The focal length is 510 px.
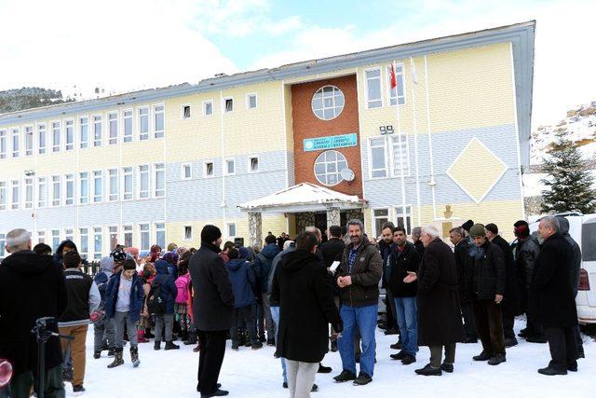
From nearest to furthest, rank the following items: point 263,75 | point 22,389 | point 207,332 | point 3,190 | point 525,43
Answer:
point 22,389 → point 207,332 → point 525,43 → point 263,75 → point 3,190

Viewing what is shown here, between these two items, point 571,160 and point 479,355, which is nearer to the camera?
point 479,355

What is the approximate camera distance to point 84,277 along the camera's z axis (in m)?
6.19

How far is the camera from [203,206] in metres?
23.3

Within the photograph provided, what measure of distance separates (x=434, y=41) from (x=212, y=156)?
1075 centimetres

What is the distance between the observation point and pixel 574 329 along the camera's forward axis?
5996 mm

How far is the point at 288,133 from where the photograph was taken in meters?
22.2

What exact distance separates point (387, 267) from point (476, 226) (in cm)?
180

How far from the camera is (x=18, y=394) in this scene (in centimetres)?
402

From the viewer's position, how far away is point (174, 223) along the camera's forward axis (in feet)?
78.8

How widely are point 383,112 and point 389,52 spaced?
2319 millimetres

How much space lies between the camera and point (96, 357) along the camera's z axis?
8.45m

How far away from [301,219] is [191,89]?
801 cm

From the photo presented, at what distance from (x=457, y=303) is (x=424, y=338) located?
788 mm

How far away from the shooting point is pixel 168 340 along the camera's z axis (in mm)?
8828

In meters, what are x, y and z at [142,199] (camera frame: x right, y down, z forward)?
(-7.67, 0.05, 24.94)

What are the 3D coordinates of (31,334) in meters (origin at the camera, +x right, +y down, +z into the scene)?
(-2.11, 1.07, 4.02)

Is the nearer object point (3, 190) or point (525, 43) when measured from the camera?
point (525, 43)

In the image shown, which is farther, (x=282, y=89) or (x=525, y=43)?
(x=282, y=89)

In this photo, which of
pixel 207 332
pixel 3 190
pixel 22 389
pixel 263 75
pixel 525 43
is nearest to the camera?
pixel 22 389

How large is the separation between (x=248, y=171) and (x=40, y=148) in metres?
13.0

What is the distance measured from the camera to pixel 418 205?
19.4m

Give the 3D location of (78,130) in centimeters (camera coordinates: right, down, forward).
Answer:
(-1154, -358, 2669)
